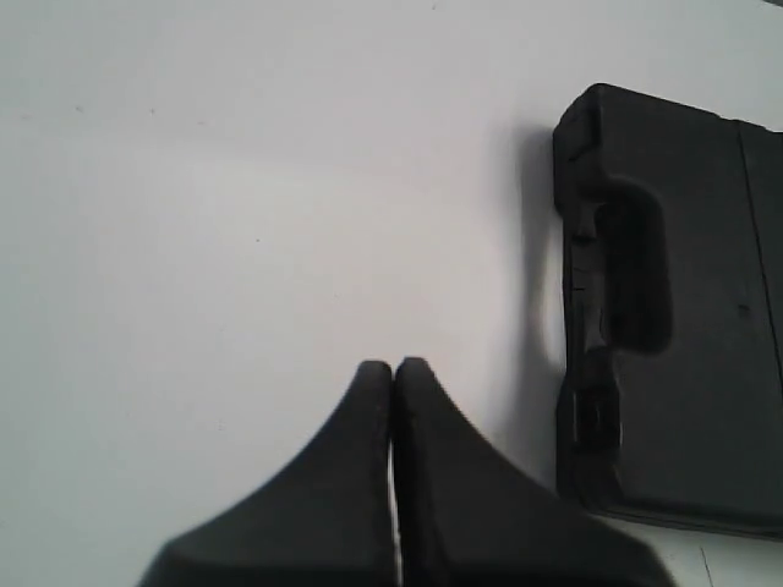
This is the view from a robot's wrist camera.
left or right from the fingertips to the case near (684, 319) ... right
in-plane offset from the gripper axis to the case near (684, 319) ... right: 167 mm / down: 79 mm
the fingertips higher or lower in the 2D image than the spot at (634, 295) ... lower
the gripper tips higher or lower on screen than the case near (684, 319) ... lower
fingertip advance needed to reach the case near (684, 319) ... 214 mm
